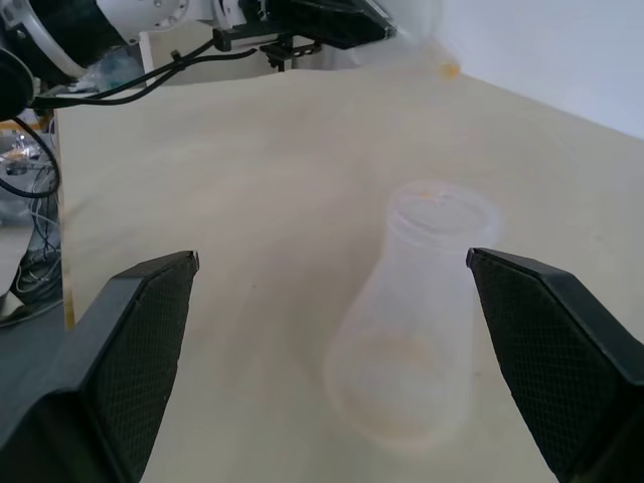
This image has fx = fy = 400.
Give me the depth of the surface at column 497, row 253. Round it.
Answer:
9 cm
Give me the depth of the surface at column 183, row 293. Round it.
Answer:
9 cm
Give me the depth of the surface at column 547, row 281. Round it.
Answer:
7 cm
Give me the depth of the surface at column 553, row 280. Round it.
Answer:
7 cm
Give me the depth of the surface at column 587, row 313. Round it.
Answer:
7 cm
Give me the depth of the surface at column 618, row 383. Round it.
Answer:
6 cm
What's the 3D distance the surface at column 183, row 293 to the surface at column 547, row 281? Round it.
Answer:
8 cm
